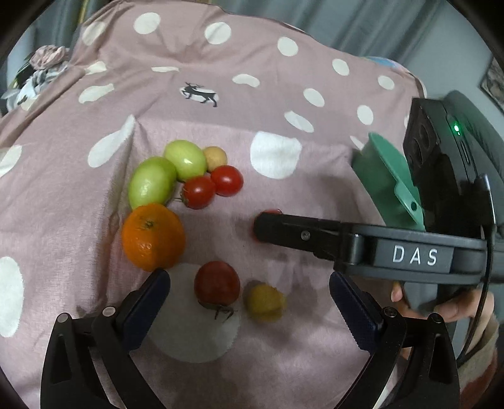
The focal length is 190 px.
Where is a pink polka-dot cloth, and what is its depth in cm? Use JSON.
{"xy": [283, 94], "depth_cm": 39.6}
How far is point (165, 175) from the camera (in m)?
0.130
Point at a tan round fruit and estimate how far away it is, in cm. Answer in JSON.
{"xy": [215, 157], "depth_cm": 17.4}
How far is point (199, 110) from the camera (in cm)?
22.7
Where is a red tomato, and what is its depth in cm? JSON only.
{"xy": [216, 283], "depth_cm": 10.6}
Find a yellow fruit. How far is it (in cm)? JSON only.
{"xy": [265, 302], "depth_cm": 11.1}
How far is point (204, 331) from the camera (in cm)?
10.4
